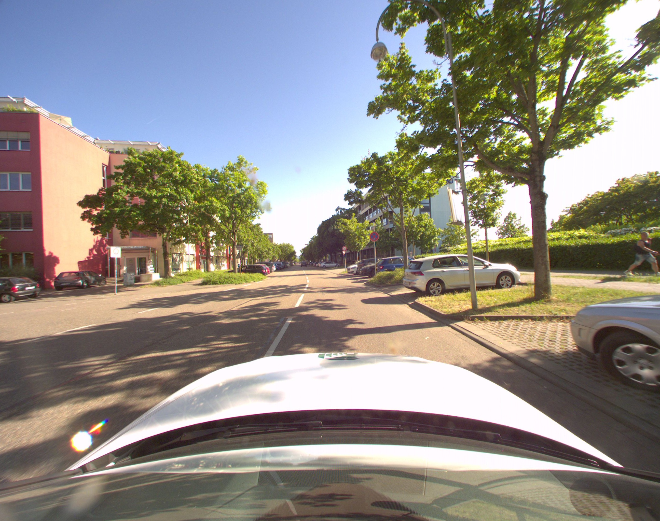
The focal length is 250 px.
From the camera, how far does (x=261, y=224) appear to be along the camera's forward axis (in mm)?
50141

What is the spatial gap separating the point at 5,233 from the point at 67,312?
21.0 m

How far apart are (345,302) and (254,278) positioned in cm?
1513

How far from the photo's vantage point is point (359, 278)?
19.5 meters

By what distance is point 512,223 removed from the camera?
37.7m

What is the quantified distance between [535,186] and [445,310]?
13.3 ft

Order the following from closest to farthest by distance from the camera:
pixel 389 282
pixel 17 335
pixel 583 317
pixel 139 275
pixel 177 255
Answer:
pixel 583 317
pixel 17 335
pixel 389 282
pixel 139 275
pixel 177 255

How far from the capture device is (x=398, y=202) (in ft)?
51.7

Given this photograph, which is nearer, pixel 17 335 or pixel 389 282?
pixel 17 335

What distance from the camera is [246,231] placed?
41121 mm

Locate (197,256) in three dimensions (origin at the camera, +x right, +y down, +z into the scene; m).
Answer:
(-20.84, -0.38, 37.60)

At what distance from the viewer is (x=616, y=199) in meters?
21.4

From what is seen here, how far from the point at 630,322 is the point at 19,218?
3846 centimetres

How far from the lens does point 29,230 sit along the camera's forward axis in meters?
21.3

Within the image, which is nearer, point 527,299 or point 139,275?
point 527,299

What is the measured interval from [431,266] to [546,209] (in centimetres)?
361

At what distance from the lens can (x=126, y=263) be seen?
1101 inches

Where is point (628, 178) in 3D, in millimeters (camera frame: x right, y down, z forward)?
(26967, -7271, 22636)

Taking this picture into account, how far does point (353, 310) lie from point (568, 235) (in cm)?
1969

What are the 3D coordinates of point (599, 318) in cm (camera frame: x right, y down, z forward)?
(321, 72, 300)

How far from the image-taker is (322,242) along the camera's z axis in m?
61.8

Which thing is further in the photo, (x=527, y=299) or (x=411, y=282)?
(x=411, y=282)

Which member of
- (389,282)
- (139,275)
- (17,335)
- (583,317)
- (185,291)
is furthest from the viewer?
(139,275)
